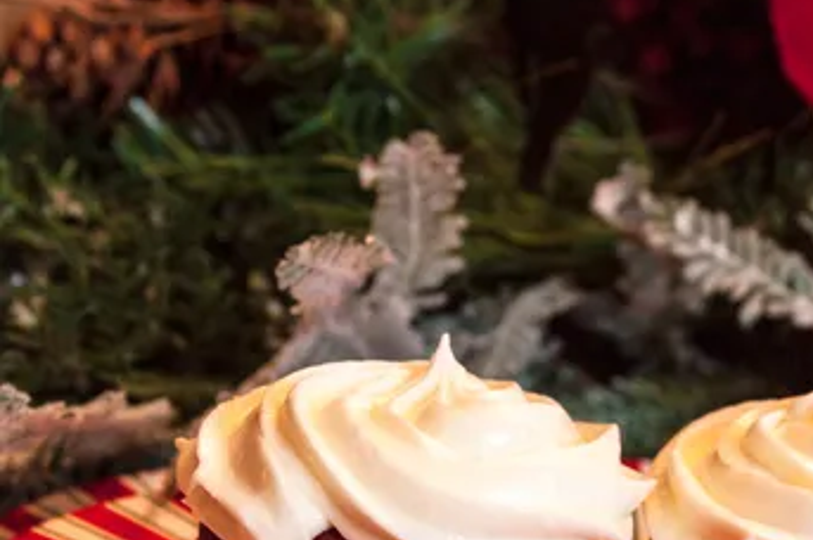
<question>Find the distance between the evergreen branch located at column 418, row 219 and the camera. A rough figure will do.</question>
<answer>The camera is 19 in from the evergreen branch located at column 418, row 219.</answer>
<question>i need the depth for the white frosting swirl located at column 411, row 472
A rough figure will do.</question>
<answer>The depth is 16 in.</answer>
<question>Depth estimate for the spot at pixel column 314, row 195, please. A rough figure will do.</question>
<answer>Around 22 in.</answer>
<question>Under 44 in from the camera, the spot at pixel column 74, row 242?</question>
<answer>Yep</answer>
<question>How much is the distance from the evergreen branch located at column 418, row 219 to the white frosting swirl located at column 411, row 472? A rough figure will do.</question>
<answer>4 in</answer>
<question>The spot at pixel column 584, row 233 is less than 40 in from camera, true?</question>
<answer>Yep</answer>
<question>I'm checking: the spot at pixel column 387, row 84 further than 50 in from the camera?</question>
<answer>Nope</answer>
